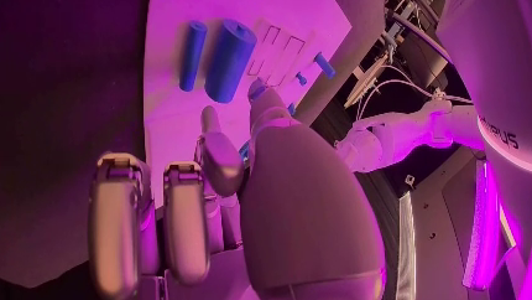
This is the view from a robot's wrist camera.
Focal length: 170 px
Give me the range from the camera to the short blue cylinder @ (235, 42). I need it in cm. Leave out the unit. 12
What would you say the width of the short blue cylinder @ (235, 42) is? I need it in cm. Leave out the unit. 3
